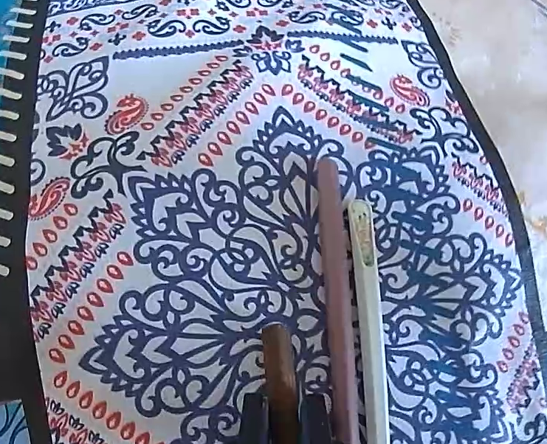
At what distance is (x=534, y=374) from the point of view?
135 mm

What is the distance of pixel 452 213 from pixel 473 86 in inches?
2.69

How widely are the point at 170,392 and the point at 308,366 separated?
0.041 metres

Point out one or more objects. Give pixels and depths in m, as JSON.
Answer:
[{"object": "white chopstick", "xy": [366, 292], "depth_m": 0.134}, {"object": "brown wooden chopstick", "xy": [279, 359], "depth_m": 0.122}]

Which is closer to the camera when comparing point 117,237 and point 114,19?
point 117,237

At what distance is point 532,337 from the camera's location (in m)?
0.140

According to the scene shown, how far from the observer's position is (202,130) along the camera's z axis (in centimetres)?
15.0

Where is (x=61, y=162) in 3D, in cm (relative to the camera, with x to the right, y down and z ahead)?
(-7.1, -2.2, 14.1)

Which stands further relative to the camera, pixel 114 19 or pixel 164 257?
pixel 114 19

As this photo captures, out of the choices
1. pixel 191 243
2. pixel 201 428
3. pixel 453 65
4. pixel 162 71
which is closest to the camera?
pixel 201 428

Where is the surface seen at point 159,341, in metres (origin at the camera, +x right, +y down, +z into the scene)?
(-0.033, 0.034, 0.124)

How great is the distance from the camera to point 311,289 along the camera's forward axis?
0.136 meters

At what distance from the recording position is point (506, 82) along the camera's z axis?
0.185 meters

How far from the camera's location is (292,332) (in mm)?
130

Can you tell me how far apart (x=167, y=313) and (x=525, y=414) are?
0.412 feet

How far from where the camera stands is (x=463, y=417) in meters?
0.127

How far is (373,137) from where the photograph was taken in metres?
0.160

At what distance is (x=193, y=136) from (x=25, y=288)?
0.239 ft
